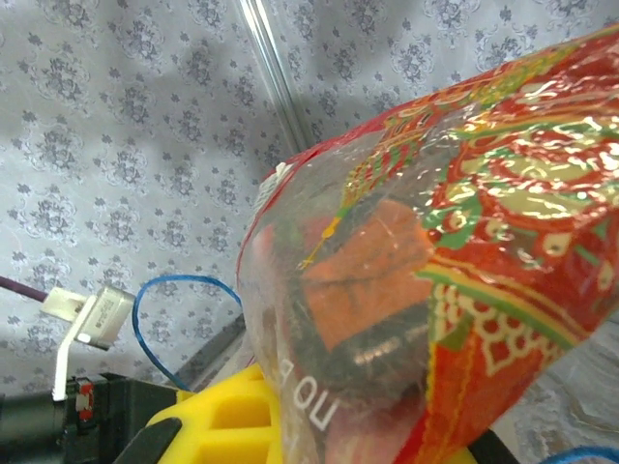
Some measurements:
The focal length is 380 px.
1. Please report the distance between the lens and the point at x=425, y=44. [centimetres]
46.0 centimetres
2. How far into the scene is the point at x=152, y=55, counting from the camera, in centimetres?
51.9 centimetres
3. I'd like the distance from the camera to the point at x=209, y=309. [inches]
27.8 inches
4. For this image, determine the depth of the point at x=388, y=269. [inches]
2.2 inches
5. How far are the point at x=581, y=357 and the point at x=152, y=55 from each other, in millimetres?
712 millimetres
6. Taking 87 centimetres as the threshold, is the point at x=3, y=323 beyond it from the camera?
No
